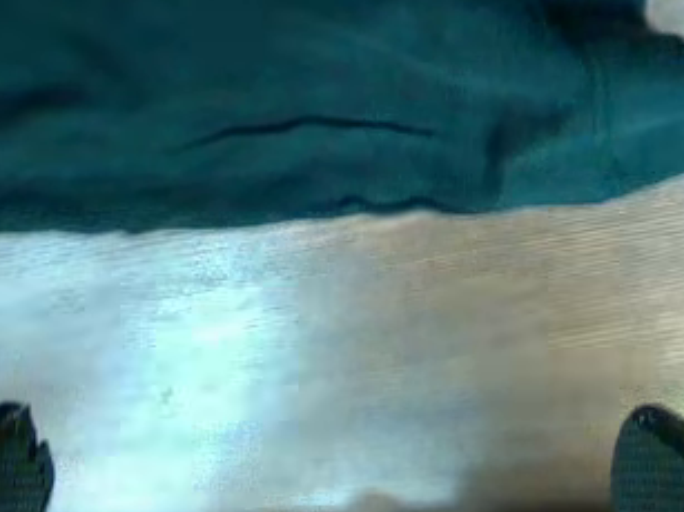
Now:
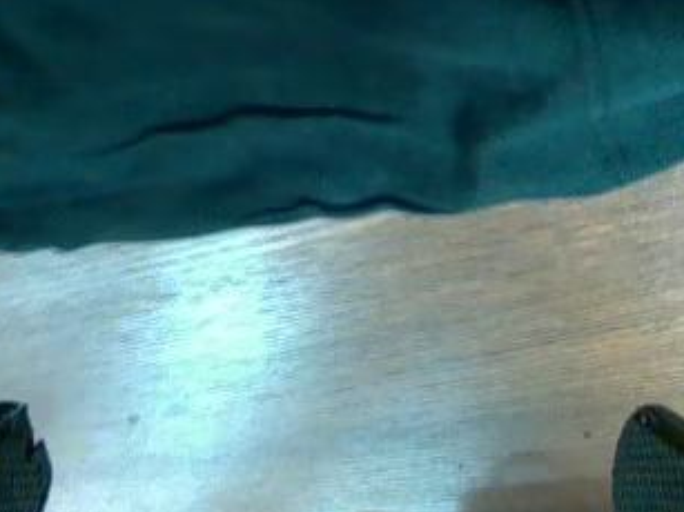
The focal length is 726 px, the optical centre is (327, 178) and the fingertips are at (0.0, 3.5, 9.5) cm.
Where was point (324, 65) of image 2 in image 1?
[381, 86]
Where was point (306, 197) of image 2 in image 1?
[352, 195]
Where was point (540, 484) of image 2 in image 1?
[530, 465]
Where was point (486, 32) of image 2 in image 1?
[520, 68]
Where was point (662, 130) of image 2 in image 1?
[652, 154]
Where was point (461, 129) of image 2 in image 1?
[492, 145]
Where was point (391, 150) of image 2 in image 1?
[429, 159]
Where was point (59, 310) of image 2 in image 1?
[111, 290]
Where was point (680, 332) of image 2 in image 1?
[659, 328]
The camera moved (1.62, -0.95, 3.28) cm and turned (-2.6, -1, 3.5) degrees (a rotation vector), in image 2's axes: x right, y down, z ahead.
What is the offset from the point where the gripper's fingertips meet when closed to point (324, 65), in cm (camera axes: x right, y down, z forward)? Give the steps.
Same point in image 1: (381, 86)
Lens distortion: small
Without the rotation = (381, 86) rotated by (2.6, 1, -3.5) degrees = (387, 49)
Shift in x = 387 - 324 = 63 px
Pixels from centre = 387 - 327 = 60 px
Depth = (focal length · move right - pixels from centre · move ahead) / shift = (726 · 1.62 - 60 · 3.28) / 63 = (1176.12 - 196.8) / 63 = 979.32 / 63 = 15.5 cm
Right of the camera = (x - centre x) · depth / focal length = (324 - 327) · 15.5 / 726 = -0.1 cm
Down from the camera = (y - centre y) · depth / focal length = (65 - 178) · 15.5 / 726 = -2.4 cm
From the fingertips = (right, down, depth) - fingertips = (-0.1, -2.4, 15.5) - (0.0, 3.5, 9.5) = (-0.1, -5.9, 6.0) cm
Would the fingertips close on that exact spot? no
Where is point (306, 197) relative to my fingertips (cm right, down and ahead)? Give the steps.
Same point in image 1: (352, 195)
Lens distortion: small
Without the rotation = (352, 195) rotated by (2.6, 1, -3.5) degrees = (365, 160)
Shift in x = 365 - 306 = 59 px
Pixels from centre = 365 - 327 = 38 px
Depth = (focal length · move right - pixels from centre · move ahead) / shift = (726 · 1.62 - 38 · 3.28) / 59 = (1176.12 - 124.64) / 59 = 1051.48 / 59 = 17.8 cm
Right of the camera = (x - centre x) · depth / focal length = (306 - 327) · 17.8 / 726 = -0.5 cm
Down from the camera = (y - centre y) · depth / focal length = (197 - 178) · 17.8 / 726 = 0.5 cm
From the fingertips = (right, down, depth) - fingertips = (-0.5, 0.5, 17.8) - (0.0, 3.5, 9.5) = (-0.5, -3.0, 8.3) cm
Would the fingertips close on that exact spot? no
